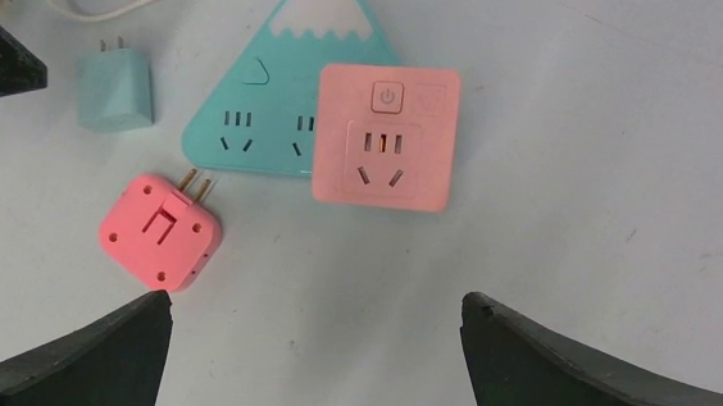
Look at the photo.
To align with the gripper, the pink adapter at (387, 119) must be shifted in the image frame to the left.
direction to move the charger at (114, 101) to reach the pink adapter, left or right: right
